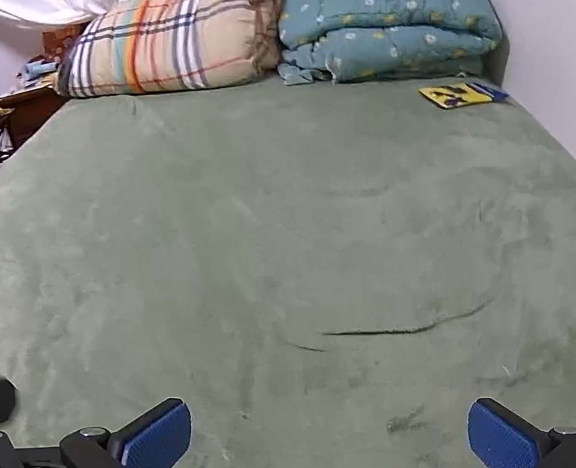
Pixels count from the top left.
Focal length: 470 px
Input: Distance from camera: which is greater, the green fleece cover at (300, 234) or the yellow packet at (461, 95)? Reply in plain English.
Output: The yellow packet is more distant.
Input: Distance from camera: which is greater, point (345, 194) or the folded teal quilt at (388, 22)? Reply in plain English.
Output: The folded teal quilt at (388, 22) is more distant.
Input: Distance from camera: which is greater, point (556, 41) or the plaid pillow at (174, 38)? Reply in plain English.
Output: The plaid pillow at (174, 38) is more distant.
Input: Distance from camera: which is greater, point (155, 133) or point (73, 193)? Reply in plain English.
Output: Point (155, 133) is more distant.
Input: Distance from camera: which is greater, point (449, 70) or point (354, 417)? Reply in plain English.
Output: Point (449, 70) is more distant.
